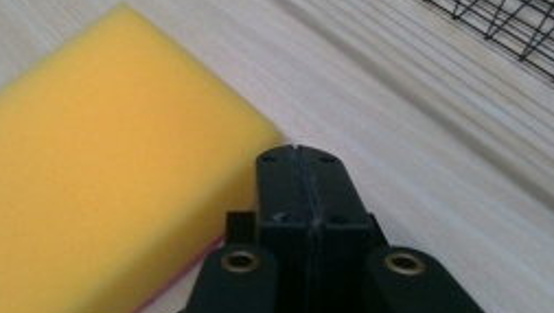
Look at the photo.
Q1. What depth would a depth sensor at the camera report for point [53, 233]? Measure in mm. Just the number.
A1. 108

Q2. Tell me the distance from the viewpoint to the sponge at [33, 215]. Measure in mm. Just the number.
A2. 110

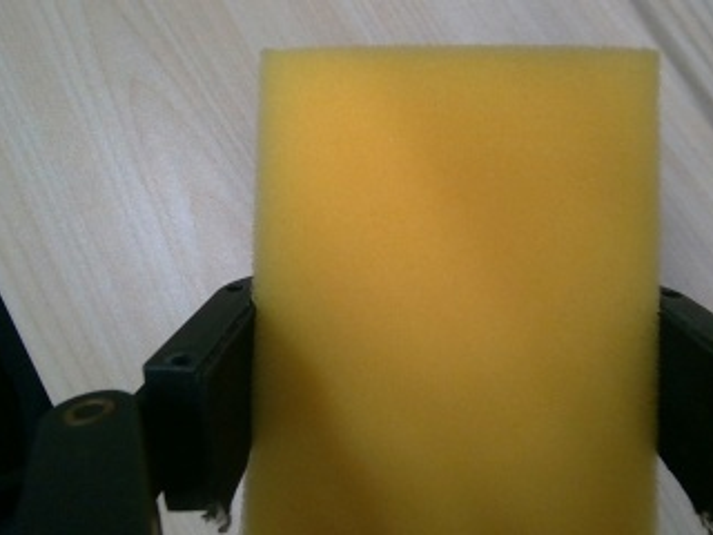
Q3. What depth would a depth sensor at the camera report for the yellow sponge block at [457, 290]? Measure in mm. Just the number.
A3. 74

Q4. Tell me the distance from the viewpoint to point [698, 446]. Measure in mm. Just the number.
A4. 68

